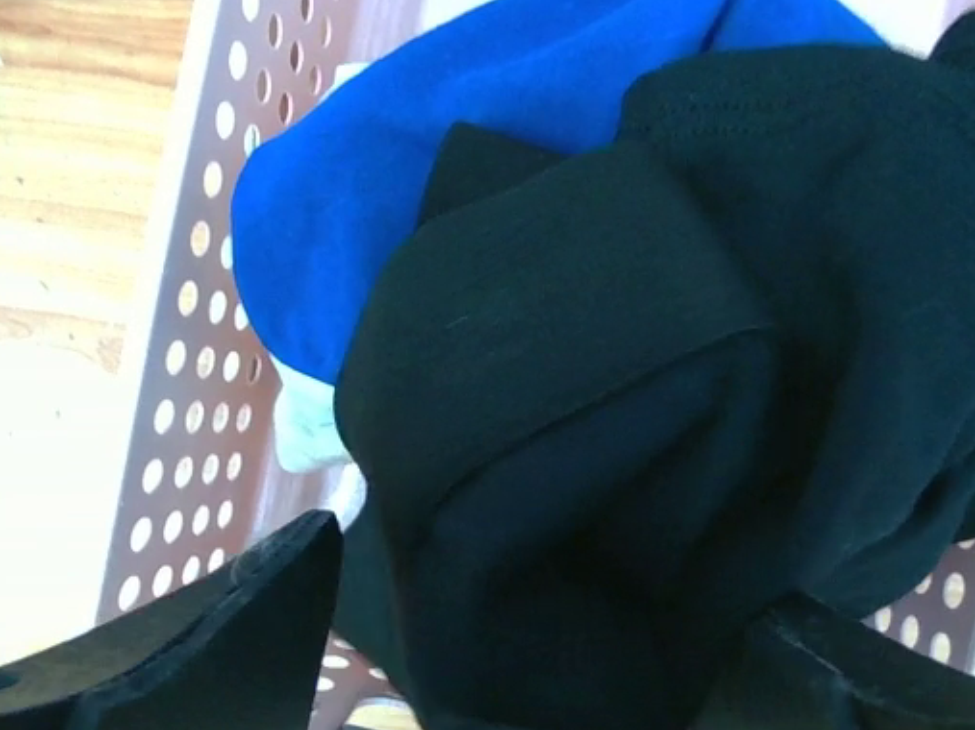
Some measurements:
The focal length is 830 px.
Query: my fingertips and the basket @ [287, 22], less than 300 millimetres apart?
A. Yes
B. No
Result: A
